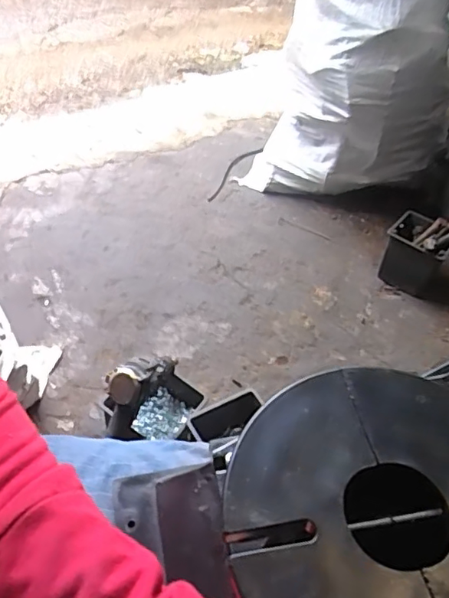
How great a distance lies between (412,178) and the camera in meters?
1.488

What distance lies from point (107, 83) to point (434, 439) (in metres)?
2.260

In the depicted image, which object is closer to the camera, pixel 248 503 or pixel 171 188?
pixel 248 503

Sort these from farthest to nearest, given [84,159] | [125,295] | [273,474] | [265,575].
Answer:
1. [84,159]
2. [125,295]
3. [273,474]
4. [265,575]

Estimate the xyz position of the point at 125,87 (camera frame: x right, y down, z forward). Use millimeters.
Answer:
(-374, -798, 1970)

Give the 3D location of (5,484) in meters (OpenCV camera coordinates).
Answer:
(-0.115, 0.096, 0.284)

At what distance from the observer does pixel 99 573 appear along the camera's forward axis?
265 mm

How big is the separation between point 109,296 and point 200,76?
1485 mm

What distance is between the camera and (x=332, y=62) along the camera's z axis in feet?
4.006

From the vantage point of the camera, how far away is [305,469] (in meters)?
0.205

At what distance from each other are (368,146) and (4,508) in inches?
50.12

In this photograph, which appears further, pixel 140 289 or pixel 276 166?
pixel 276 166

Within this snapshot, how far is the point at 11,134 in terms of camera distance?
1830mm

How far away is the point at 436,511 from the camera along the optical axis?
8.03 inches

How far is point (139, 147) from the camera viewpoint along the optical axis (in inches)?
67.47

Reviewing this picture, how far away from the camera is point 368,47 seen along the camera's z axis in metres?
1.167

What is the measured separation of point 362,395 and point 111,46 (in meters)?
2.580

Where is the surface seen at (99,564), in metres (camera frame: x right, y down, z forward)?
(-0.061, 0.128, 0.268)

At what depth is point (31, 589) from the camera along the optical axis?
0.255 meters

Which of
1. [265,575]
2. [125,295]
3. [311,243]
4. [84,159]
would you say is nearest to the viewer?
[265,575]

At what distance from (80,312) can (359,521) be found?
0.985 metres

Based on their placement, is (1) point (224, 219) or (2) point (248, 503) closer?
(2) point (248, 503)

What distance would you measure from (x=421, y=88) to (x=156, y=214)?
708mm
